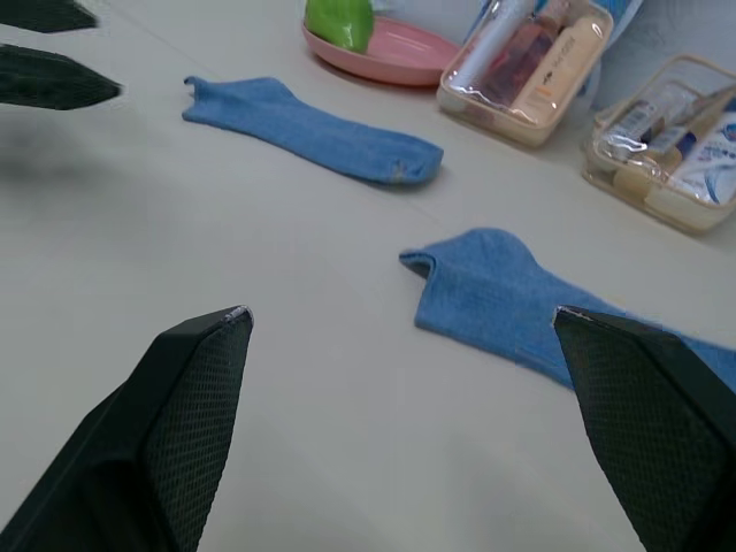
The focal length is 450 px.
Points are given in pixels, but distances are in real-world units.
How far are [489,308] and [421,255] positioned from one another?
0.05 metres

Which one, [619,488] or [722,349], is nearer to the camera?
[619,488]

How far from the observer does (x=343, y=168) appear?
12.60 inches

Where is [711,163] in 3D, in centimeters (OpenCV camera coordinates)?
(27.8, -9.0, 35.5)

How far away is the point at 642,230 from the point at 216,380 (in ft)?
1.22

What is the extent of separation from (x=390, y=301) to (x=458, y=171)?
17.2 cm

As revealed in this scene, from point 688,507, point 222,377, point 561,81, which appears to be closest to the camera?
point 688,507

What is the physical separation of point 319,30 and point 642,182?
0.35 m

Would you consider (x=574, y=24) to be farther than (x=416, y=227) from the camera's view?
Yes

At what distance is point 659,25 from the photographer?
0.49 m

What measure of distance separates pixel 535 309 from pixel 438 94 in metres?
0.28

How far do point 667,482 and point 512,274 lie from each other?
0.667 ft

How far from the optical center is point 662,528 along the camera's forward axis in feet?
0.21

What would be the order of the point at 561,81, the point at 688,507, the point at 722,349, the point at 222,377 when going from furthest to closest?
the point at 561,81 > the point at 722,349 > the point at 222,377 > the point at 688,507

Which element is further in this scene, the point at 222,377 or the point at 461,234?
the point at 461,234

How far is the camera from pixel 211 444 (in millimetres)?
76

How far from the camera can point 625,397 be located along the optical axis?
7.5 centimetres

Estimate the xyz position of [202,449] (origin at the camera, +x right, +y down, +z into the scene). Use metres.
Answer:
(-0.027, 0.028, 0.073)

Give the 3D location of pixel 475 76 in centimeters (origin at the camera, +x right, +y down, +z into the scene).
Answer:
(10.5, -19.0, 42.6)

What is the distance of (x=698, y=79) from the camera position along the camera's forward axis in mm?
389

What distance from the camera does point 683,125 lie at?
0.38 metres

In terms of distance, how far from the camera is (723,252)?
356 mm

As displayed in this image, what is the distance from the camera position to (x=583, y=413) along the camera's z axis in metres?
0.09
